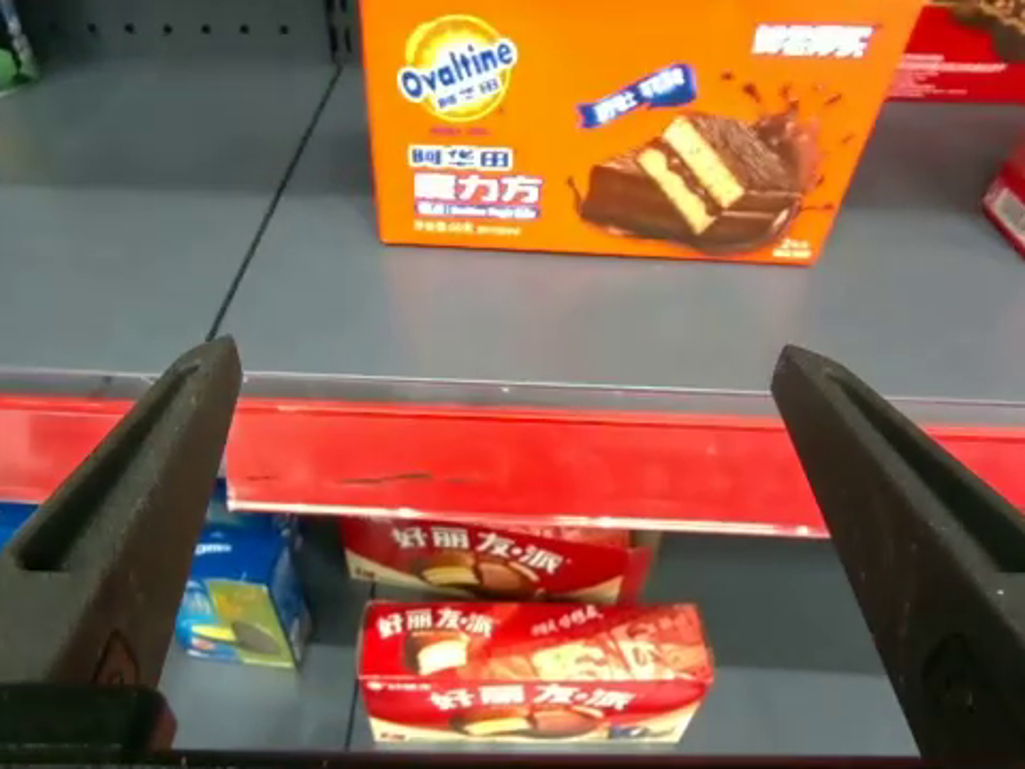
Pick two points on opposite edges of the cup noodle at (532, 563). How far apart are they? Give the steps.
True size ≈ 24.9 cm
Endpoints: (347, 555), (648, 568)
Apparent size = √((648 - 347)² + (568 - 555)²) = 301 px
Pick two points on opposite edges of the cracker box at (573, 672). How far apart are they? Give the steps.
True size ≈ 23.7 cm
Endpoints: (359, 670), (711, 674)
Apparent size = √((711 - 359)² + (674 - 670)²) = 352 px
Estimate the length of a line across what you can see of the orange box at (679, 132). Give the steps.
True size ≈ 17.6 cm
Endpoints: (372, 132), (868, 132)
Apparent size = 868 - 372 = 496 px
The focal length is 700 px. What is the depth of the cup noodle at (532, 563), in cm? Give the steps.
Depth = focal length · true size / apparent size = 700 · 24.9 / 301 = 57.9 cm
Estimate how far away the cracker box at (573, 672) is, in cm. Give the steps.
Depth = focal length · true size / apparent size = 700 · 23.7 / 352 = 47.1 cm
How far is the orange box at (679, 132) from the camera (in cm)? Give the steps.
Depth = focal length · true size / apparent size = 700 · 17.6 / 496 = 24.8 cm
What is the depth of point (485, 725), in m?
0.505
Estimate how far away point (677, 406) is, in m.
0.230
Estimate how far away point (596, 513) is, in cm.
23.5
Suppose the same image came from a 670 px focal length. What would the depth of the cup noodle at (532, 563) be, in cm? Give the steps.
Depth = focal length · true size / apparent size = 670 · 24.9 / 301 = 55.4 cm
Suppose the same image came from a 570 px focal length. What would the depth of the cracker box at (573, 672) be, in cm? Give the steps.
Depth = focal length · true size / apparent size = 570 · 23.7 / 352 = 38.4 cm
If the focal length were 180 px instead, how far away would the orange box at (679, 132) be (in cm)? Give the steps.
Depth = focal length · true size / apparent size = 180 · 17.6 / 496 = 6.4 cm
